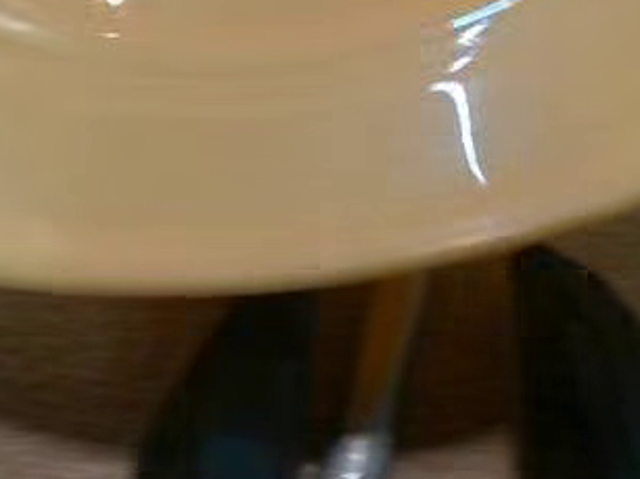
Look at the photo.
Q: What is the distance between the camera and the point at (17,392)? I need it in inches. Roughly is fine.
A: 4 in
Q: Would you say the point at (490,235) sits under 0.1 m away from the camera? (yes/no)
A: yes
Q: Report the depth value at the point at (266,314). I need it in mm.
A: 88 mm
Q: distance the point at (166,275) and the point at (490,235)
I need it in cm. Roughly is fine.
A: 3 cm
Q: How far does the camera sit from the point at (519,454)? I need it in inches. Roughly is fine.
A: 4 in
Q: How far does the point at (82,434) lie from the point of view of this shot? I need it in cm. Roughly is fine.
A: 10 cm
